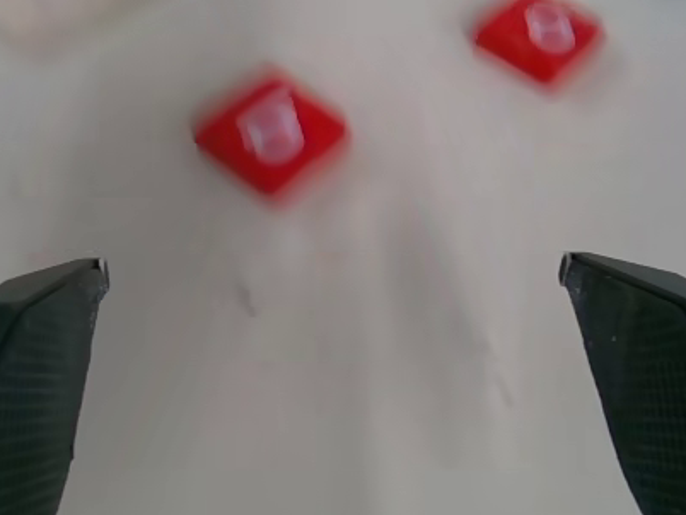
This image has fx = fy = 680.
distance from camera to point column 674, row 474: 8 cm.
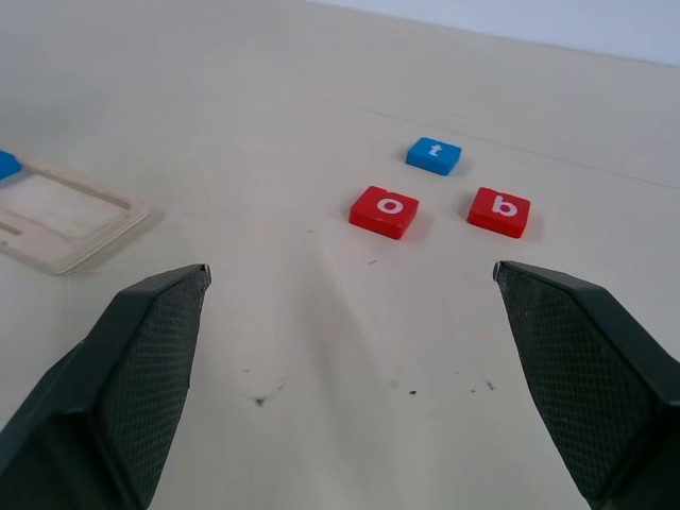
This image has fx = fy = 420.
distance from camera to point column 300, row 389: 17 cm.
